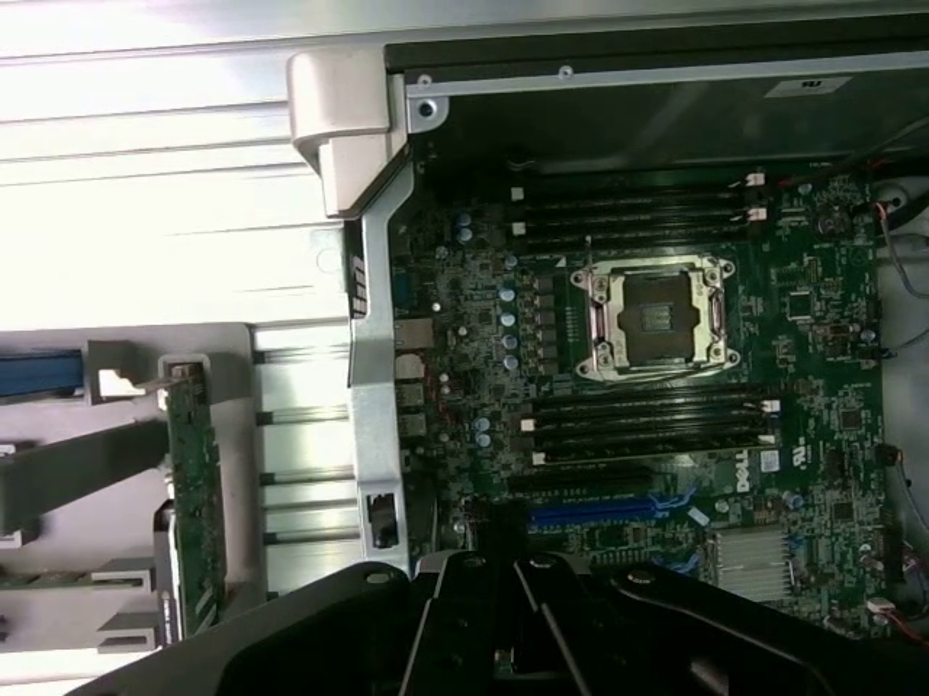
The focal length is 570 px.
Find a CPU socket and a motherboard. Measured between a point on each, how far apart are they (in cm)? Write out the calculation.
CPU socket: at (656, 319), depth ~ 35.1 cm
Motherboard: at (636, 369), depth ~ 35.1 cm
Difference across the image ~ 3.3 cm
Depth difference = 35.1 - 35.1 = 0.0 cm
Straight-line distance = sqrt(difference across the image**2 + depth difference**2) = sqrt(3.3**2 + 0.0**2) = 3.3 cm
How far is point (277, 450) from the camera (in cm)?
37.1
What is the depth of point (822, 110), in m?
0.272
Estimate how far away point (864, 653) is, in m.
0.078
